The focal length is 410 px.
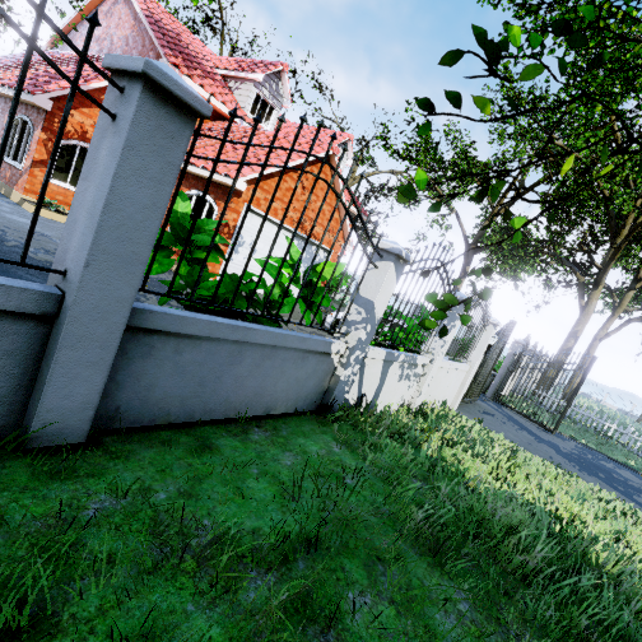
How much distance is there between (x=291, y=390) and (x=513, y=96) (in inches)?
1011

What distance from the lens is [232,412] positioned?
393 cm

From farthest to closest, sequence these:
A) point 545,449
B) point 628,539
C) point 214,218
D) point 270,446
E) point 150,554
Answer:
point 214,218 → point 545,449 → point 628,539 → point 270,446 → point 150,554

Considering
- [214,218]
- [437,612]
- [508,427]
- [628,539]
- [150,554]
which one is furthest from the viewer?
[214,218]

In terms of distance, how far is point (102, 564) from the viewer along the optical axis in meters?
1.74

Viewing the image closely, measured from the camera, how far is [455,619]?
2.43 meters

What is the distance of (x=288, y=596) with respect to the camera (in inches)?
82.6

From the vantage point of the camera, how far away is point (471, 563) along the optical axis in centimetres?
313

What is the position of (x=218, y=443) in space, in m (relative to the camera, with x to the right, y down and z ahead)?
(-0.85, 1.04, 3.36)

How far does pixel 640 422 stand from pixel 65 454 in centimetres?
4274

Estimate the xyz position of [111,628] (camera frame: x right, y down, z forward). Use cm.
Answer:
(-78, 115, 147)

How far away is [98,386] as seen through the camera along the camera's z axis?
2616 mm

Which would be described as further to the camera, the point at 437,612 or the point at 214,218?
the point at 214,218

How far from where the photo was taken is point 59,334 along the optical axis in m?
2.34

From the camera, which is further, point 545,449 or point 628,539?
point 545,449

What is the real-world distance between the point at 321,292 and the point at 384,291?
2.52 feet

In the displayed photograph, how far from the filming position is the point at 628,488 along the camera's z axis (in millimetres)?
10142

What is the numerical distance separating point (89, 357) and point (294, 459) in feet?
6.37

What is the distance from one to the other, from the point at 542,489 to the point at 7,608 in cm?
621

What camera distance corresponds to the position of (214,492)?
107 inches

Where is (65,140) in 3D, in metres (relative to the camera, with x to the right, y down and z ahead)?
(-8.32, -5.82, 13.85)

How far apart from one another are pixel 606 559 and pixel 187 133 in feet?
16.0

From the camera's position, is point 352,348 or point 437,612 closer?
point 437,612
